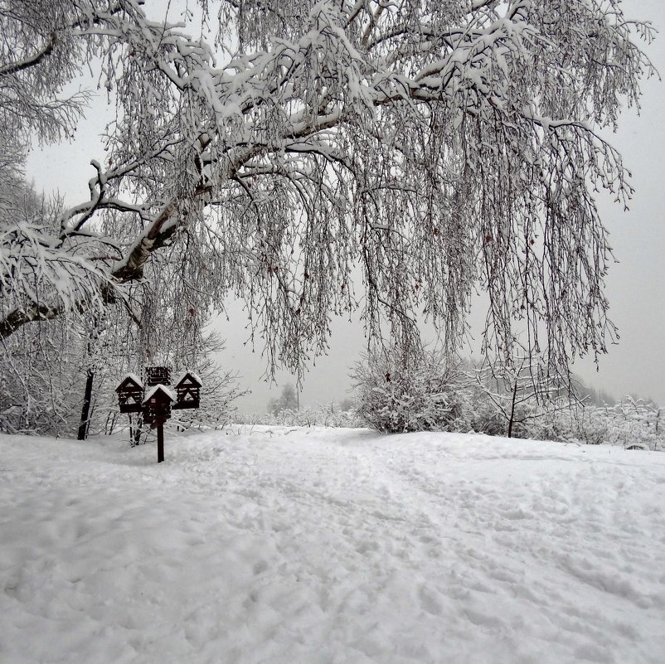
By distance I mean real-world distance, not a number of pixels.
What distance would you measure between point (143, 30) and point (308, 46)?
1085mm

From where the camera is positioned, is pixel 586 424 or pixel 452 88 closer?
pixel 452 88

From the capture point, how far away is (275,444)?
398 inches

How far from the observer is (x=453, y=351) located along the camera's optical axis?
296 centimetres

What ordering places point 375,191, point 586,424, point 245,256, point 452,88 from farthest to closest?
1. point 586,424
2. point 245,256
3. point 375,191
4. point 452,88

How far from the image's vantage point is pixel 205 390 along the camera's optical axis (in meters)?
13.0

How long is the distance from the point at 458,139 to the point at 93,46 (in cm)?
331

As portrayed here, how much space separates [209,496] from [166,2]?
4.68m

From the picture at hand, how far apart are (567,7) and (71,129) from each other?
5.06m

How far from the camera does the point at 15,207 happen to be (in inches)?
231

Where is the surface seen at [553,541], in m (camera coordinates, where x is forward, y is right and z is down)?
(3.88, 2.02, 1.92)

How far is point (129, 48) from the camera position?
2.40 metres

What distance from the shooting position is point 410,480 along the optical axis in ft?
22.0

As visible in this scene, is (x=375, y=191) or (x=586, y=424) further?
(x=586, y=424)

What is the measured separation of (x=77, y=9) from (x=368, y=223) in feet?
8.05

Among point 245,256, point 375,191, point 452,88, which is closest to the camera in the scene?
point 452,88

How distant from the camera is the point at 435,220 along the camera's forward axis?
2.81 metres

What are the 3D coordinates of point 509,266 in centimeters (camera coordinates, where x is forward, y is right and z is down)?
(222, 93, -34)

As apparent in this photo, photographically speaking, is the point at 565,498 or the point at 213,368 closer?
the point at 565,498

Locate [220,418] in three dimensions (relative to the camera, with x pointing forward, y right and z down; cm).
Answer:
(1331, -353, 271)

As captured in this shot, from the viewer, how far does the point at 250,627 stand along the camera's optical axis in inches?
99.7

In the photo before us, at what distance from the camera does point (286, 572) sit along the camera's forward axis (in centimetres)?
319

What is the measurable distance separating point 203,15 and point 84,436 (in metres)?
13.4
